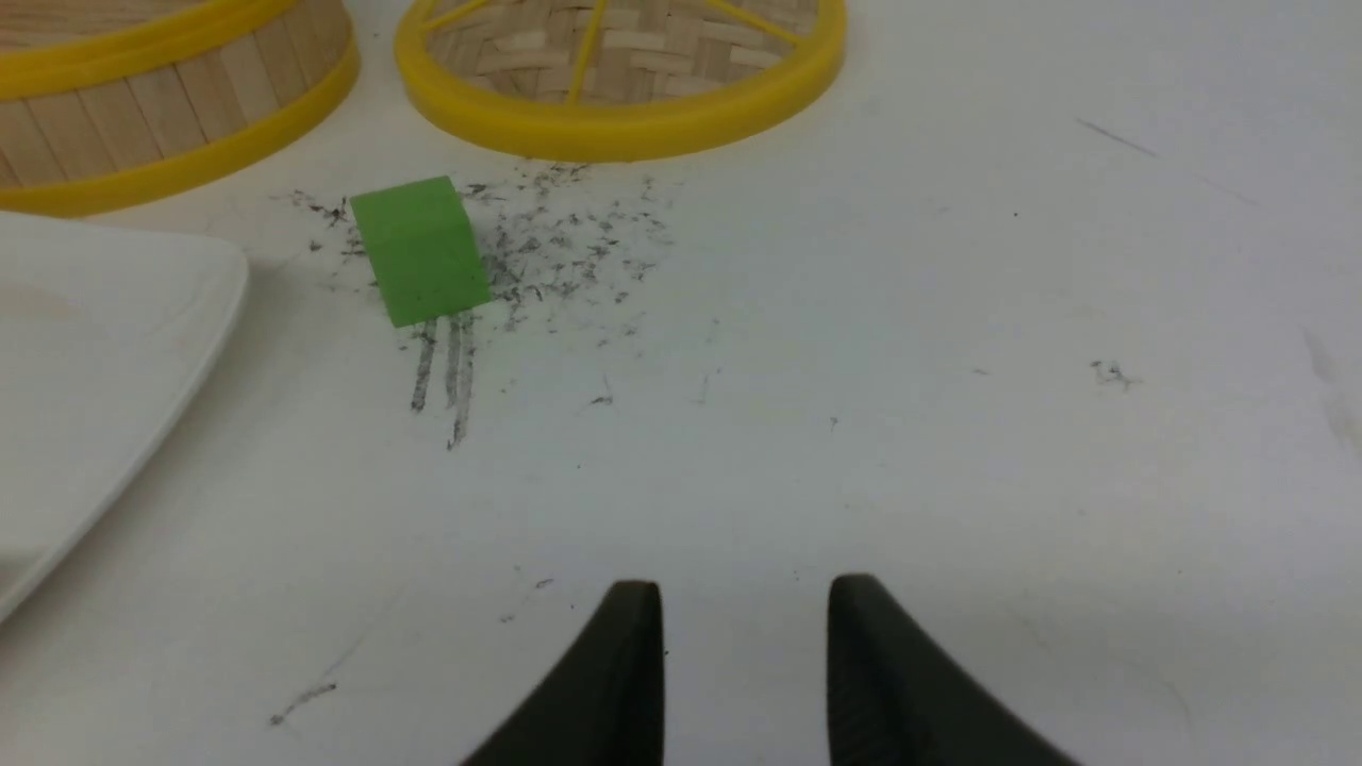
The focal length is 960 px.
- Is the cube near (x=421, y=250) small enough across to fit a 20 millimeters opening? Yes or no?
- No.
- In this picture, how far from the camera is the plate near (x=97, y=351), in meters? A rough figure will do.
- About 0.33 meters.
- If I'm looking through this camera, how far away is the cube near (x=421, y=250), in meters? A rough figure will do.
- The camera is 0.32 meters from the cube near (x=421, y=250).
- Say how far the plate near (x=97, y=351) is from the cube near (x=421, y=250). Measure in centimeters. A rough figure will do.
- The distance is about 11 centimeters.
